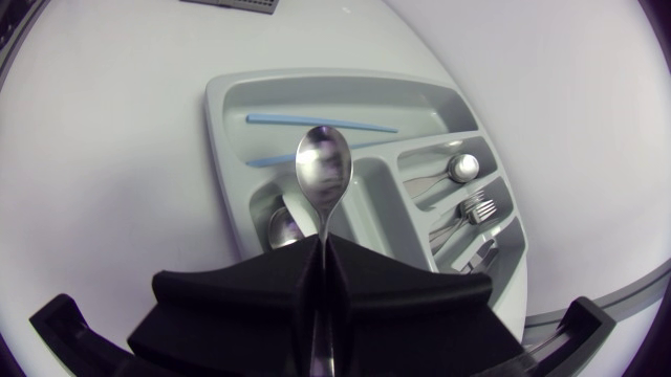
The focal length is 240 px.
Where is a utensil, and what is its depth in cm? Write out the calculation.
Position in the image: (285, 234)
Opposite edges: (267, 235), (293, 221)
Size in the image = √((293 - 267)² + (235 - 221)²) = 30 px
True size ≈ 1.8 cm
Depth = focal length · true size / size in the image = 240 · 1.8 / 30 = 14.4 cm
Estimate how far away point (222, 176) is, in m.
0.13
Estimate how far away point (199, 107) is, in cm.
17.5
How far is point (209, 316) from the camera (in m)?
0.04
